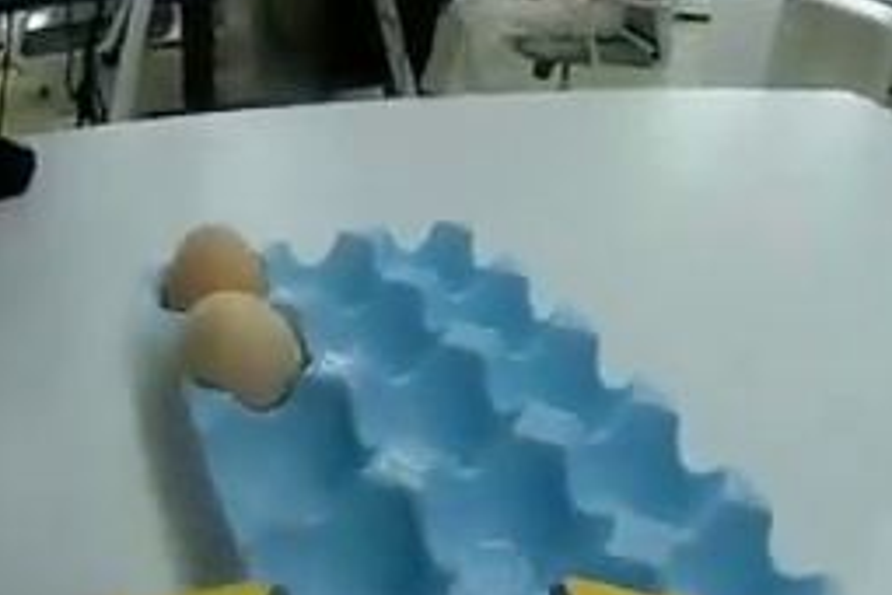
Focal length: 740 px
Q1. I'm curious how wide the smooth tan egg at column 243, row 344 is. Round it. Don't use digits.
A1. Four centimetres

